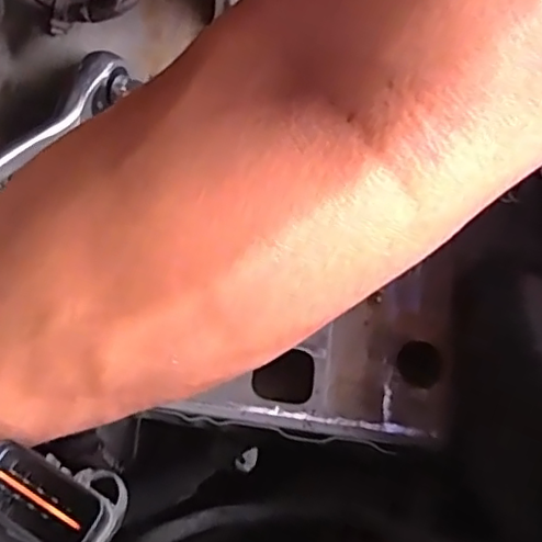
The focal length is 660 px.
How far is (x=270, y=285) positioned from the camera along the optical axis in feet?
0.559

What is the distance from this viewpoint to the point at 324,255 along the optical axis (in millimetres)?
166

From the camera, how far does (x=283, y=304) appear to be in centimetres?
17.4

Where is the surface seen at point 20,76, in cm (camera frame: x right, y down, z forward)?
(-14.8, -11.5, 38.3)

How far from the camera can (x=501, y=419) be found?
0.305 meters

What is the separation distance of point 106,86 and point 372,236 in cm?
24.3

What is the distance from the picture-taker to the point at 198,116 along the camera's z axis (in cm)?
17.9

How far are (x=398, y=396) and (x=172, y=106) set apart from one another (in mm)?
203

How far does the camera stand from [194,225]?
0.553 ft

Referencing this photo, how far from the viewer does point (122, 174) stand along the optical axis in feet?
0.589

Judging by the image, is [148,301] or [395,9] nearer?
[395,9]

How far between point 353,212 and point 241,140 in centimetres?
3.4

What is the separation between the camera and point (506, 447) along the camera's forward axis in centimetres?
29.8

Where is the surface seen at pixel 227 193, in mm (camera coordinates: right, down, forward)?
(-11, -19, 166)

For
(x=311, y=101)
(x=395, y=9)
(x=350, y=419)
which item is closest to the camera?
(x=395, y=9)

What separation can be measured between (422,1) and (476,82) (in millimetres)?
20

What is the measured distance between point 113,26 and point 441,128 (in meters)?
0.277

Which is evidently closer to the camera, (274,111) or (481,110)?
(481,110)

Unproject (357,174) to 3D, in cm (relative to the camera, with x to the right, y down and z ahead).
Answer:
(2.0, -2.2, 15.7)

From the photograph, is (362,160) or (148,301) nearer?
(362,160)

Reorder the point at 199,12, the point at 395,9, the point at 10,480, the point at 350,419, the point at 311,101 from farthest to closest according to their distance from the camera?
the point at 199,12 > the point at 350,419 > the point at 10,480 > the point at 311,101 > the point at 395,9

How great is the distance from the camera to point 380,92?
0.499 ft
